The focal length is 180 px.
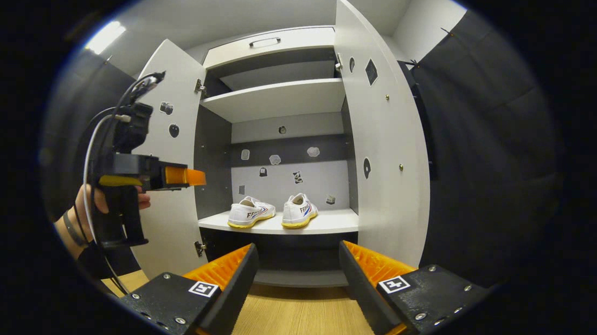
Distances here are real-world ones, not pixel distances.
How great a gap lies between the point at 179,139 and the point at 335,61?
0.593 m

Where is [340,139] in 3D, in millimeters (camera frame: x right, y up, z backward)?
(175, 129, -690)

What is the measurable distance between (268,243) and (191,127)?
0.595 metres

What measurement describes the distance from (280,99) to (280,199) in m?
0.444

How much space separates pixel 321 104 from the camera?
58.4 centimetres

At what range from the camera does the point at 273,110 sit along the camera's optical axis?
0.622 metres

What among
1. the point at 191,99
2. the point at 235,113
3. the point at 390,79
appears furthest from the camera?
the point at 235,113

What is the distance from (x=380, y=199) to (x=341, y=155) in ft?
1.494

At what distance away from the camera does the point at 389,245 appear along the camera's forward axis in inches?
7.75

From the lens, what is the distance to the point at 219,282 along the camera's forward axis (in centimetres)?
8.1

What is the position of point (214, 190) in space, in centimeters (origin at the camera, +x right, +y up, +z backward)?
(-31.2, -9.9, -59.1)

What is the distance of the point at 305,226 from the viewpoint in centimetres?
44.5

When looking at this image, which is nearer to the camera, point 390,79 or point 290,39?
point 390,79

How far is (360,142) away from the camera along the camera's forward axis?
338mm

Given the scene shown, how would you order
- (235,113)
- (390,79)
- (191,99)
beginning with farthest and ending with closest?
(235,113), (191,99), (390,79)

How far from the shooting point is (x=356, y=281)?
92 millimetres

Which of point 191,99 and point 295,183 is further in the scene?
point 295,183

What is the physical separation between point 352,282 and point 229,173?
69.6cm

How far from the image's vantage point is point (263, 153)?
725 mm

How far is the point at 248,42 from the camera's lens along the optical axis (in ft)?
1.497

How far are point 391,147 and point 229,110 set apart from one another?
0.571 metres

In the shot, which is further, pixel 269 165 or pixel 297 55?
pixel 269 165

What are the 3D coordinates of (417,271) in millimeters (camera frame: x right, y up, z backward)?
(72, -71, -66)
